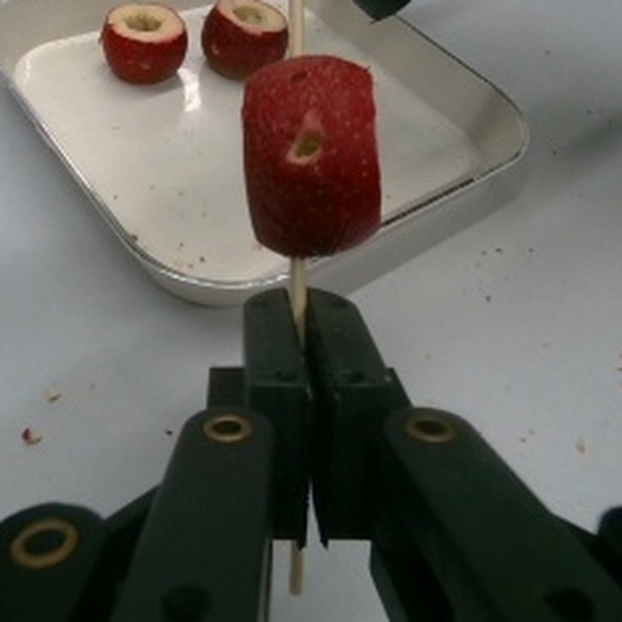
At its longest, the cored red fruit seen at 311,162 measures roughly 3 centimeters.
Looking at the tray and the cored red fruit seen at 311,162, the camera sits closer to the cored red fruit.
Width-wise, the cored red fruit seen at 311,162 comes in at 2 centimeters.
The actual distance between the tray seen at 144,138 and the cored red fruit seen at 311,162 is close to 12 centimeters.
